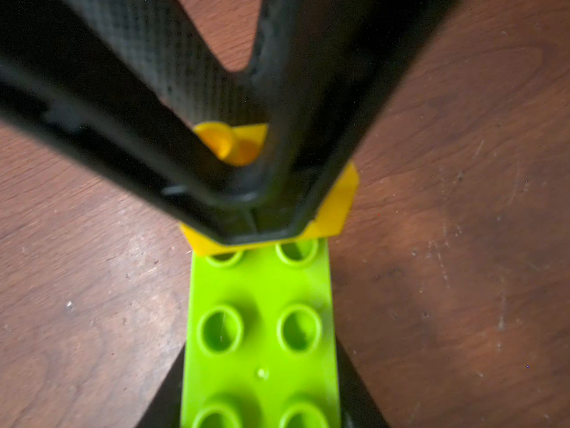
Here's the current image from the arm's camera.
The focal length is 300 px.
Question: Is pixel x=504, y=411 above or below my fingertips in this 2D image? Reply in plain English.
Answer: Pixel x=504, y=411 appears below the fingertips in the 2D image.

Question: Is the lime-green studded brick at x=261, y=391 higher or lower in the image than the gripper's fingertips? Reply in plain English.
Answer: In the image, the lime-green studded brick at x=261, y=391 appears lower than the gripper's fingertips.

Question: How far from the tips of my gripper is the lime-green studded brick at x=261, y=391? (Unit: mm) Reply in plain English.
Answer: Straight-line range from the fingertips to the lime-green studded brick at x=261, y=391: 33 millimeters.

